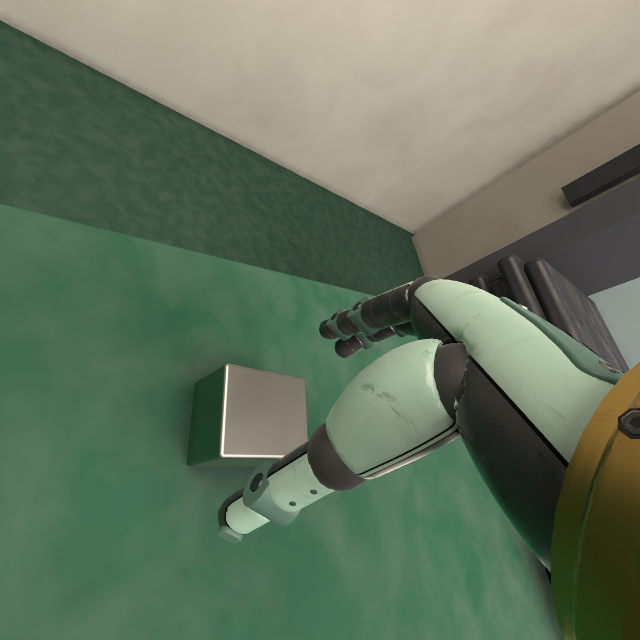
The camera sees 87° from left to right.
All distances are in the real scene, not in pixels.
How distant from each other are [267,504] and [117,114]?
147.0 centimetres

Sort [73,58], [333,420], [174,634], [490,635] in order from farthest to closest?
[73,58] → [490,635] → [174,634] → [333,420]

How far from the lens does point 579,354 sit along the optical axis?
0.061 metres

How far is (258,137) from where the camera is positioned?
60.68 inches

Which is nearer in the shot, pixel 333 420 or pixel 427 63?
pixel 333 420

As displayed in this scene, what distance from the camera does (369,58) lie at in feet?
4.310

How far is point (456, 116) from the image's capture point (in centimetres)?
164.8

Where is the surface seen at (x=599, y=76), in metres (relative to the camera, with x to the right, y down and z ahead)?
(1.323, -1.152, 1.596)

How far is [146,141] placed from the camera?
47.13 inches

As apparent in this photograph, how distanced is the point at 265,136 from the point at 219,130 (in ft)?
0.665

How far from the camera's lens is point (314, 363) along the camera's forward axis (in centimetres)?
28.3

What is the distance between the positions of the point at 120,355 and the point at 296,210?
5.157 ft

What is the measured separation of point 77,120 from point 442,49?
1.350 meters

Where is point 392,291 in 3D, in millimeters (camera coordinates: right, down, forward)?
(28, -11, 132)

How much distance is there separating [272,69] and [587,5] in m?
1.230

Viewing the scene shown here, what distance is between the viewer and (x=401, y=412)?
75 millimetres

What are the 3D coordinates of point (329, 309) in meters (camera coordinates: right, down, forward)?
(0.009, -0.010, 0.325)

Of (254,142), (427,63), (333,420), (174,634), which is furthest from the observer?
(254,142)

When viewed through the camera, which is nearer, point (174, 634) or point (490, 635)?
point (174, 634)

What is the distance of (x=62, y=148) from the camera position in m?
0.981

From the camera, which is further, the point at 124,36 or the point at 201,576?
the point at 124,36

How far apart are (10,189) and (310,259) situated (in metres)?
1.036

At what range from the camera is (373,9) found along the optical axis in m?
1.165
